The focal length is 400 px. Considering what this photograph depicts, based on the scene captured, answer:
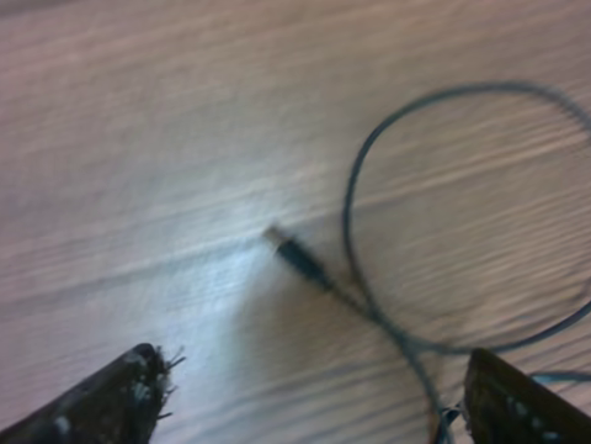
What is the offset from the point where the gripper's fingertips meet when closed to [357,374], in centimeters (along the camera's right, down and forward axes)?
(3.0, 5.3, 13.3)

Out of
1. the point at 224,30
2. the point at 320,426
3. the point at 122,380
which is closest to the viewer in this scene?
the point at 122,380

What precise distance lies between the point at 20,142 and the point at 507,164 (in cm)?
29.0

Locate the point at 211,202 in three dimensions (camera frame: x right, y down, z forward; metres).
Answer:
(-0.049, -0.011, 0.236)

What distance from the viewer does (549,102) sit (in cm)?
24.6

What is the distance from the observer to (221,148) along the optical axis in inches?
9.40

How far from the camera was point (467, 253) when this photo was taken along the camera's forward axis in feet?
0.77

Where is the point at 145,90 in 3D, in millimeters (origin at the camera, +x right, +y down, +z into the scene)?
(-88, -78, 241)

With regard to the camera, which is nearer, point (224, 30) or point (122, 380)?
point (122, 380)

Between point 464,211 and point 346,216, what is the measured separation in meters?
0.07

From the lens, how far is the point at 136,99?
0.24 metres

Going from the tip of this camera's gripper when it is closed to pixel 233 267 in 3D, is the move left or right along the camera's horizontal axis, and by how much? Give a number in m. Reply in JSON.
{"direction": "left", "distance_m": 0.041}

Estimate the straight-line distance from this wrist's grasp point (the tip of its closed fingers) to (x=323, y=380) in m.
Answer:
0.14

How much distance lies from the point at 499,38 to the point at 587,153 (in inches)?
3.68

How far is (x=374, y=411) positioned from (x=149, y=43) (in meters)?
0.25

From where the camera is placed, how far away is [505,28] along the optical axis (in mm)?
250

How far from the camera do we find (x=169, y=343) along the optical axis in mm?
228

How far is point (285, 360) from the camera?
0.23 metres

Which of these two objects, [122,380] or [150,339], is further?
[150,339]

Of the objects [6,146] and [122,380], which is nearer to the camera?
[122,380]

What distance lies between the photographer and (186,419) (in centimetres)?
22.4

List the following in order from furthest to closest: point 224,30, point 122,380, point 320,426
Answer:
point 224,30 → point 320,426 → point 122,380

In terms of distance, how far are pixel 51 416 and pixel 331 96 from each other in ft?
0.71

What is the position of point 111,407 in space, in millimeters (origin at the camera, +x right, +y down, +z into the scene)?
(-31, 32, 70)

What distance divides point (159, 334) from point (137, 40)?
0.17m

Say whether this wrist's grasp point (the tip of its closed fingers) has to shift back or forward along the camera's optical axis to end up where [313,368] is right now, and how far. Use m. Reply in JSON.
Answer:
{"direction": "forward", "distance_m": 0.133}

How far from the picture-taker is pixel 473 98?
245 millimetres
